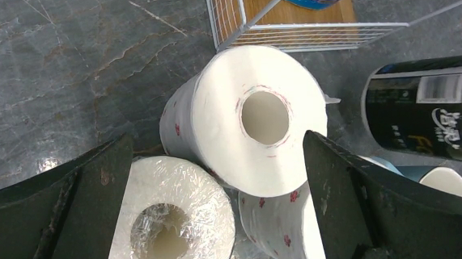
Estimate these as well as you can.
How far across, left or right, is the barcode from the jaws (millimetres)? Return JSON. Count right as positive.
Answer:
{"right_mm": 191}
